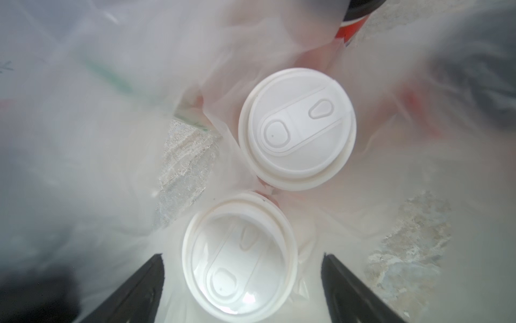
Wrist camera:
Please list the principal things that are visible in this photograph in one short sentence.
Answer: The photograph shows round white lids, translucent plastic, a partly visible red and black object, and dark gripper fingertips.
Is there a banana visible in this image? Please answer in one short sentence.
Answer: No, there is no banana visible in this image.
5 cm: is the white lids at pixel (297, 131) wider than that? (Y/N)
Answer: Y
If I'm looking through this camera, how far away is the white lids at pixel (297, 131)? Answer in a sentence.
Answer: The white lids at pixel (297, 131) appear at a camera distance of 13.7 cm.
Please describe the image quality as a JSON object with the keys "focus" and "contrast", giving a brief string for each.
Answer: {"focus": "somewhat soft, with blurred areas", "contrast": "low and hazy across much of the image"}
